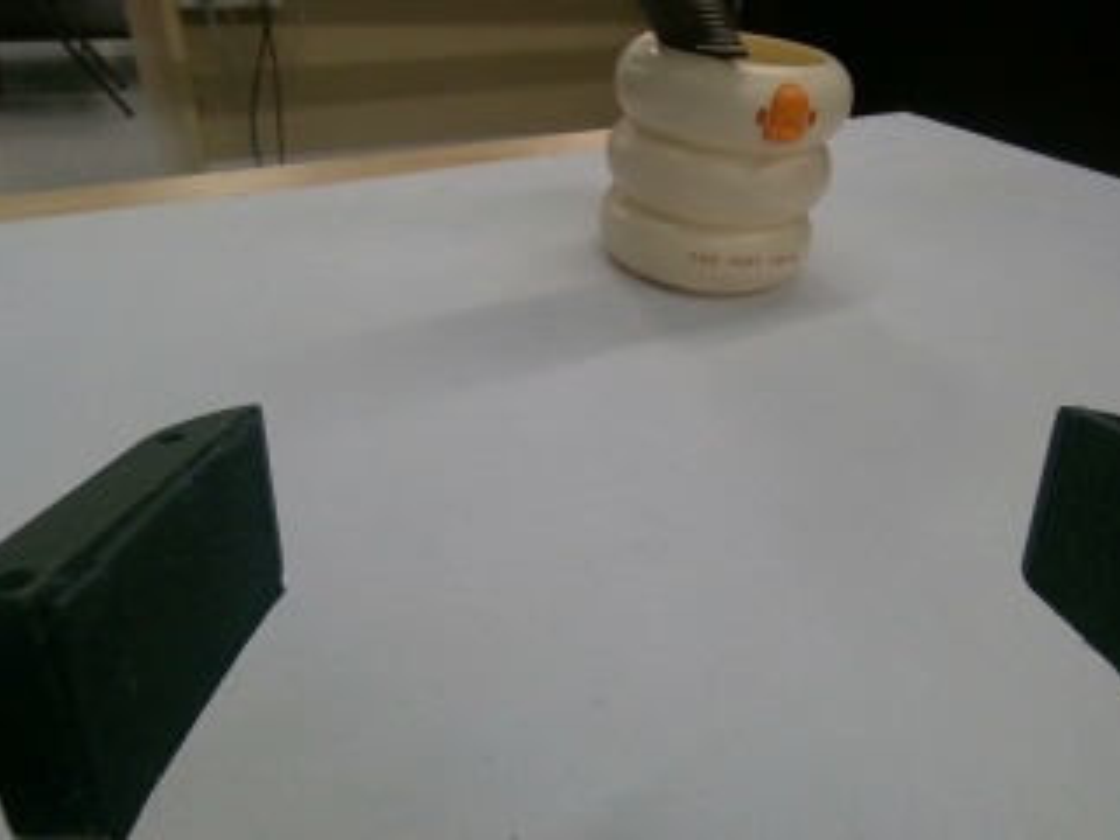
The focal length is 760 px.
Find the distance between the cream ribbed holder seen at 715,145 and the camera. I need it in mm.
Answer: Estimated at 311 mm.
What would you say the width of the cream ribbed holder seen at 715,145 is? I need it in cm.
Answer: Around 9.7 cm, I'd say.
